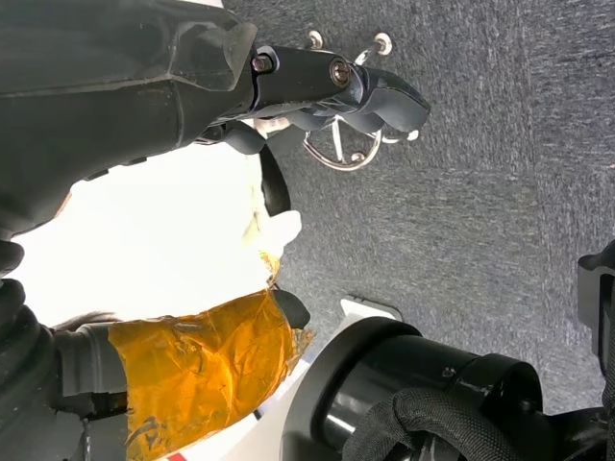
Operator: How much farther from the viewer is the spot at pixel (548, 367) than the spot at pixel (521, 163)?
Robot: Depth difference is 24.3 centimetres.
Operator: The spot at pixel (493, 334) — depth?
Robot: 121.9 centimetres from the camera.
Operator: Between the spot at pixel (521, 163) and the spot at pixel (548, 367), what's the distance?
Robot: Close to 61.8 centimetres.
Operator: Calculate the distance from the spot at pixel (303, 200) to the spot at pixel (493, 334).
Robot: 77.7 centimetres
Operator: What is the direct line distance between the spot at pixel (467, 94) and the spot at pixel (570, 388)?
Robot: roughly 85.7 centimetres
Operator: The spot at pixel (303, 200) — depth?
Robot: Somewhere near 153.6 centimetres.
